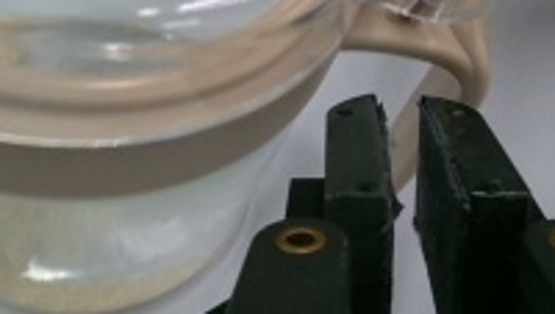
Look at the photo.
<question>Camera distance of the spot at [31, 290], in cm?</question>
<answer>14.5 cm.</answer>
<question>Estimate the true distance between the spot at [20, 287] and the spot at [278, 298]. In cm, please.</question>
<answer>10.2 cm.</answer>
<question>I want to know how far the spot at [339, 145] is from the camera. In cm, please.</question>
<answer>9.1 cm.</answer>
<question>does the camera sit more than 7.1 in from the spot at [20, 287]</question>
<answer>No.</answer>
